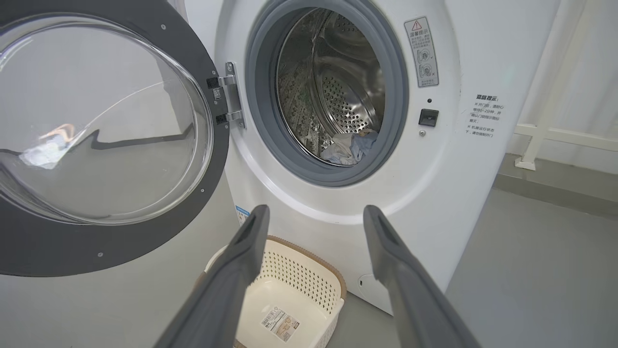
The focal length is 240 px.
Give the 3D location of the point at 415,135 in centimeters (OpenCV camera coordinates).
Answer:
(14.4, -5.0, 32.3)

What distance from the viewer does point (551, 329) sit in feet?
1.507

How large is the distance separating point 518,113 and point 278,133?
15.48 inches

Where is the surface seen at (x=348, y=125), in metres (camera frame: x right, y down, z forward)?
(0.115, -0.136, 0.693)

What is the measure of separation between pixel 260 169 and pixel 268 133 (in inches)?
3.93

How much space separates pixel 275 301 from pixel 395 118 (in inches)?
18.99

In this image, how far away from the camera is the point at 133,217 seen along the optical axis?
0.416 metres

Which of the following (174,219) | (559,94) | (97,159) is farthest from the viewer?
(559,94)

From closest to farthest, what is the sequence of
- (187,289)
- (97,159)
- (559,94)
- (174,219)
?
(97,159), (174,219), (187,289), (559,94)

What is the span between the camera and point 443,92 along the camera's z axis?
0.278 meters

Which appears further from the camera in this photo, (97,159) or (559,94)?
(559,94)

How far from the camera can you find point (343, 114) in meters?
0.703

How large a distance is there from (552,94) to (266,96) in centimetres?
88.4

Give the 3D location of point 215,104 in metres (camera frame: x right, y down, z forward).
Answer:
(-0.185, -0.134, 0.463)

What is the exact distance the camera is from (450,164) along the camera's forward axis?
0.295m

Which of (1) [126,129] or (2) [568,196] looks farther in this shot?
(2) [568,196]

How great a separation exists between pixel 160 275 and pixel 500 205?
1.122 m

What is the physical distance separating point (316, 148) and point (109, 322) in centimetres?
65.8

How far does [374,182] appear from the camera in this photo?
0.395m

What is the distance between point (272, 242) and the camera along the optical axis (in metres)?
0.560

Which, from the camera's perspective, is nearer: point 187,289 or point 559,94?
point 187,289

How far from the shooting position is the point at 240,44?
0.424m

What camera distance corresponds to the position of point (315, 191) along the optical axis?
48.7 cm
